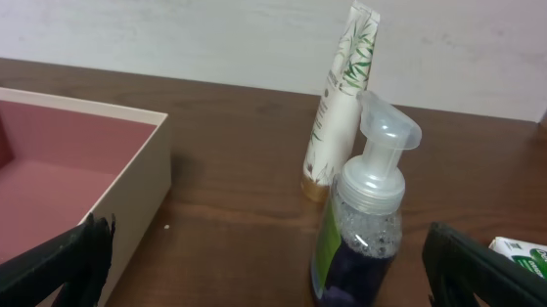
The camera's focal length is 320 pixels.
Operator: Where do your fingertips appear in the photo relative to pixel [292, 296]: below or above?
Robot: above
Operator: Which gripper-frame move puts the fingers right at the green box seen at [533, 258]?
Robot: right: 9.4 inches, down: 5.9 inches, forward: 5.5 inches
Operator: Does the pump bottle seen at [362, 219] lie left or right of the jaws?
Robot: right
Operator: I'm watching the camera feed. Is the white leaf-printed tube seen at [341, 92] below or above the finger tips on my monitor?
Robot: above
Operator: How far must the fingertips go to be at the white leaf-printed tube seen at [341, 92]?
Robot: 8.6 inches
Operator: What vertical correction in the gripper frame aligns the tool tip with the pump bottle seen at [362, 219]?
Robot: down: 2.3 inches
